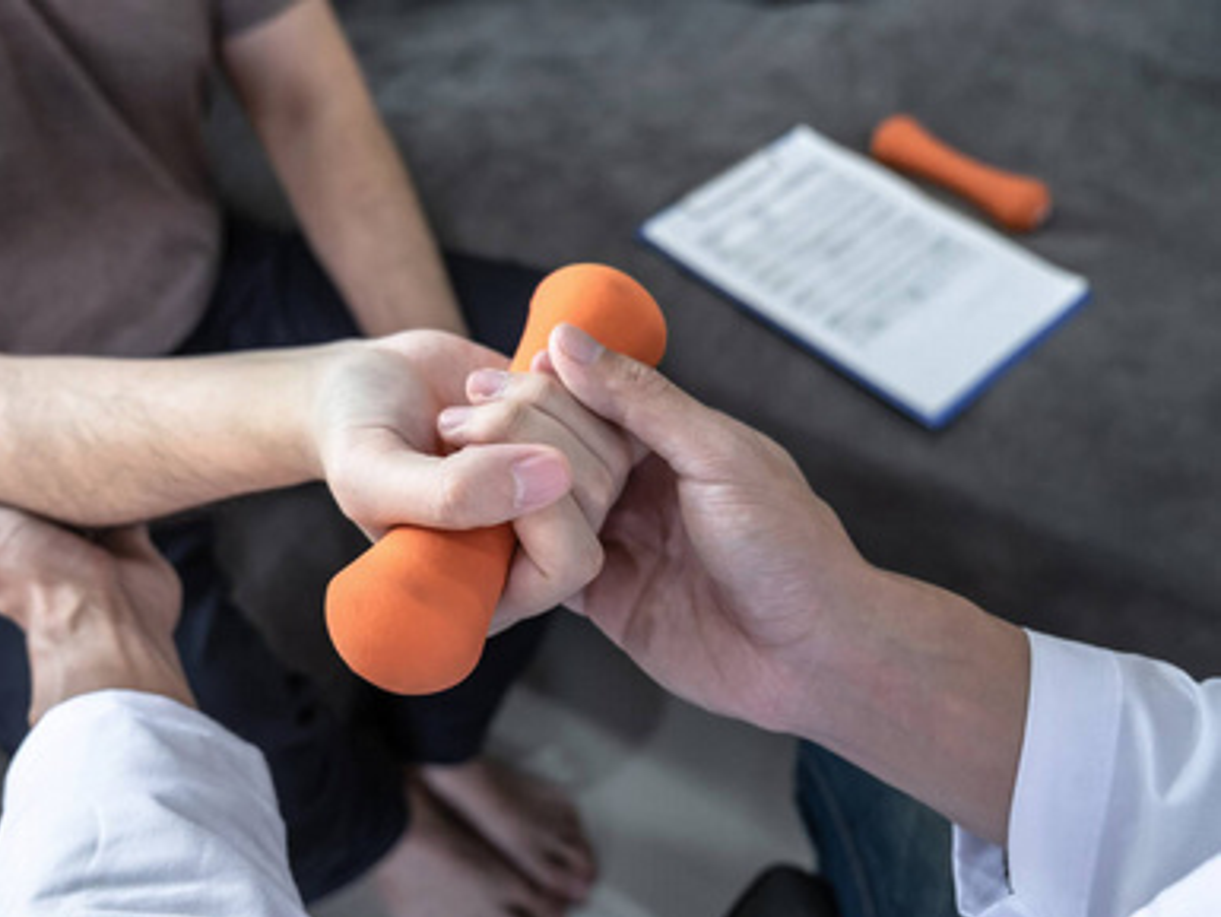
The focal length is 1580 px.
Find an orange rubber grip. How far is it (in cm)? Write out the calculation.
Location: (467, 572)
Opposite edges: (372, 680), (623, 274)
Span in pixels = √((623 - 372)² + (680 - 274)²) = 477 px
Real span ≈ 17.5 cm
Distance = focal length × real span / span in pixels = 1580 × 17.5 / 477 = 58.0 cm
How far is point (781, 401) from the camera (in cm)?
97.7
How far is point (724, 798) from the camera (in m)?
1.066
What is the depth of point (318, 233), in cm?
97.3
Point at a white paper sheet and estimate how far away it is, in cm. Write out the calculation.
Location: (867, 271)
Opposite edges: (686, 198), (1038, 337)
Span in pixels = √((1038 - 686)² + (337 - 198)²) = 378 px
Real span ≈ 24.6 cm
Distance = focal length × real span / span in pixels = 1580 × 24.6 / 378 = 102.8 cm
